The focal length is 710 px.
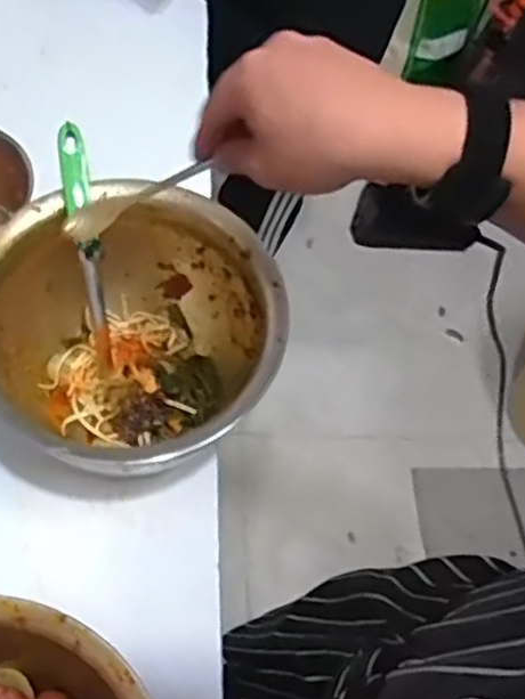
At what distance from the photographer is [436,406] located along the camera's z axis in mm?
1752

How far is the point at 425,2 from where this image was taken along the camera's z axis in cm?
181.4

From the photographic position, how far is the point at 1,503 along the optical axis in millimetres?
666

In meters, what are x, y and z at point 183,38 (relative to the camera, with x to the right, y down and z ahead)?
(-0.116, -0.405, 1.037)

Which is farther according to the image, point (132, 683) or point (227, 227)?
point (227, 227)

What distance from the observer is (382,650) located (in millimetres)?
551

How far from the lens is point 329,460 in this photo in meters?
1.592

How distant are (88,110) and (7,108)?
0.367 feet

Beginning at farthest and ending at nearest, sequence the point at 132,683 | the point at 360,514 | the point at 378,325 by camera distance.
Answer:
1. the point at 378,325
2. the point at 360,514
3. the point at 132,683

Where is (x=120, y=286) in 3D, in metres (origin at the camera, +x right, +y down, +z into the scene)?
(-0.156, -0.063, 0.777)

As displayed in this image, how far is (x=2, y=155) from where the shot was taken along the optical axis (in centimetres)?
79.7

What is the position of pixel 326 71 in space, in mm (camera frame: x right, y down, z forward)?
(29, -141, 419)

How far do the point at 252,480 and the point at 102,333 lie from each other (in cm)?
80.9

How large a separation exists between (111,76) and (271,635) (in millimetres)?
768

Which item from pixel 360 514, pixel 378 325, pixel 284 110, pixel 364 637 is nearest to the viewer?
pixel 284 110

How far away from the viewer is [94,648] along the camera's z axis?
1.567ft

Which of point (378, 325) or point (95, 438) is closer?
point (95, 438)

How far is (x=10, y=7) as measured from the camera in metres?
1.016

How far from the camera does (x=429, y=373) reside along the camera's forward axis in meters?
1.790

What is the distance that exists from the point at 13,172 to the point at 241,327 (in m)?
0.320

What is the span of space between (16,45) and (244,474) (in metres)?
0.857

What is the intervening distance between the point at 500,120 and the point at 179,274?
0.422m

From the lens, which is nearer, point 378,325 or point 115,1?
point 115,1
